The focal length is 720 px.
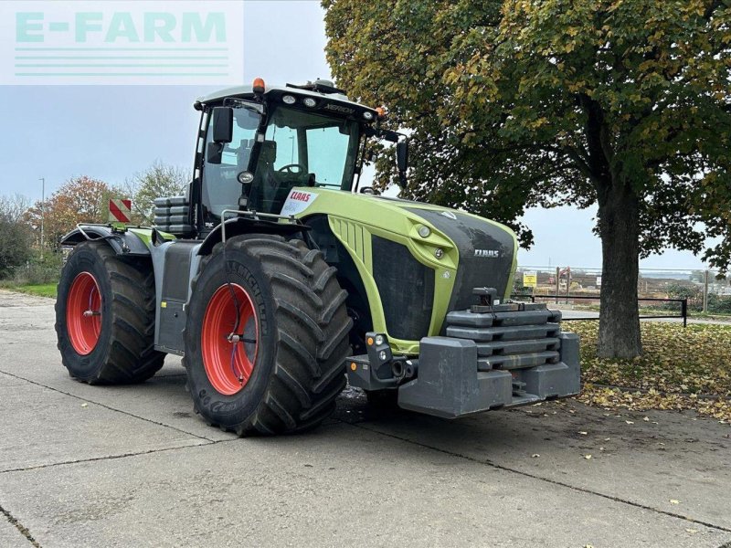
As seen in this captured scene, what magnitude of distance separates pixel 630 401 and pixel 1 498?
6417 mm

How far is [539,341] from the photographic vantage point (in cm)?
573

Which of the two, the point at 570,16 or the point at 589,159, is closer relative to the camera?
the point at 570,16

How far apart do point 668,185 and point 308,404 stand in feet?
28.9

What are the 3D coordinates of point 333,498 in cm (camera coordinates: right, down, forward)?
(-19, 134, 430)

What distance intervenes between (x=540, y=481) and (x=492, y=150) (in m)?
7.15

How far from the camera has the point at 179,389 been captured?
7930 mm

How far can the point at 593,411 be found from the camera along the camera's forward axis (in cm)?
749

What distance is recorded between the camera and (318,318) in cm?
536

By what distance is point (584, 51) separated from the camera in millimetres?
8008

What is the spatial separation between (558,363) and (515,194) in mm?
5595

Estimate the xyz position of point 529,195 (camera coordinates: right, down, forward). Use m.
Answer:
(2.77, -1.32, 12.12)

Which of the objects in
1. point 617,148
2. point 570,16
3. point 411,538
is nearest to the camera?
point 411,538

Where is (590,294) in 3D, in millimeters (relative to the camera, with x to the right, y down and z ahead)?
(9366, 855, 29891)

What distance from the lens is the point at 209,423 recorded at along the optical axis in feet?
19.8

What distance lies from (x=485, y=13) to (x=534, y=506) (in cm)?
672

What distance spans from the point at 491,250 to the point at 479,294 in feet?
1.63

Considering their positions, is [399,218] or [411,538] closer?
[411,538]

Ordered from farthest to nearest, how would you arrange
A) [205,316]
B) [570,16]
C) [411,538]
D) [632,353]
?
1. [632,353]
2. [570,16]
3. [205,316]
4. [411,538]

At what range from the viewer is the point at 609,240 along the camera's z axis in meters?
10.8

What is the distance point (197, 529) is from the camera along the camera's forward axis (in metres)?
3.75

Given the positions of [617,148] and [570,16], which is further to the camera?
[617,148]

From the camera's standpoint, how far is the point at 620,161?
894cm
